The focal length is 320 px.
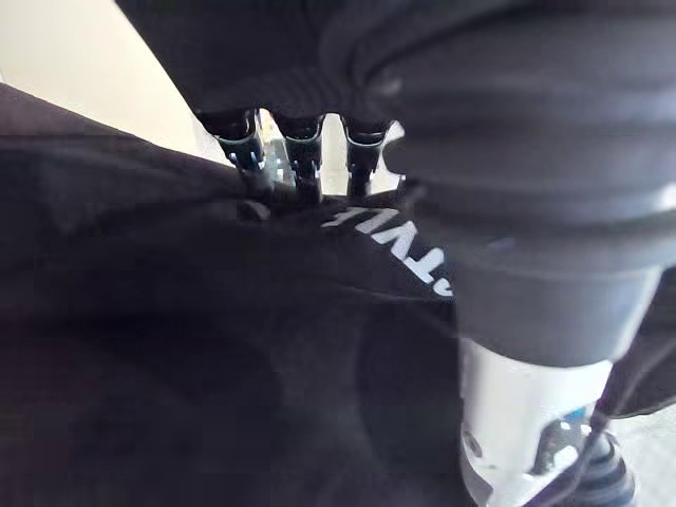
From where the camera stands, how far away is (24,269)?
0.422 ft

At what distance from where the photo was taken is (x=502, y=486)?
72 millimetres

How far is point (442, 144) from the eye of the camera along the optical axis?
0.059 m

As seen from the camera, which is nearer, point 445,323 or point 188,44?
point 188,44

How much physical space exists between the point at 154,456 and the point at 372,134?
14.5 centimetres

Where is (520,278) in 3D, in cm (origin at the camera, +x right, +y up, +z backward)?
(2.7, -0.2, -4.9)

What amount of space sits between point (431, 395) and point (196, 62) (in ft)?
0.366

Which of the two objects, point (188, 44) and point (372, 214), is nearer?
point (188, 44)

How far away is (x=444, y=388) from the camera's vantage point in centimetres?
10.1

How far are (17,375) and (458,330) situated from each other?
0.116 metres

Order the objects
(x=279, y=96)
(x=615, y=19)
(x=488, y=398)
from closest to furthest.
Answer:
(x=615, y=19)
(x=488, y=398)
(x=279, y=96)

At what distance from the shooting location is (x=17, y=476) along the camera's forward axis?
0.071 metres

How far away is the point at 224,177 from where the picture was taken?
19.3 centimetres

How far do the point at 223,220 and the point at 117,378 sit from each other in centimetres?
8.8

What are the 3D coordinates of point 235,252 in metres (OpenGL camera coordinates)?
(-0.057, 0.005, -0.162)

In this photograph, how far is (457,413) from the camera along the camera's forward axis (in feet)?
0.309

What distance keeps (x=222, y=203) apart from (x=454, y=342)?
0.470 ft

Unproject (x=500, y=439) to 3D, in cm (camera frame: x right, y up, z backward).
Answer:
(3.2, -3.7, -6.7)

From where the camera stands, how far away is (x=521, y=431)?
0.206 ft

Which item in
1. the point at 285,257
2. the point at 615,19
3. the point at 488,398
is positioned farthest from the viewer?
the point at 285,257

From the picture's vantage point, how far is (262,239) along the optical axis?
16.5 cm

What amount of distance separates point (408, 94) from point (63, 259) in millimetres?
176
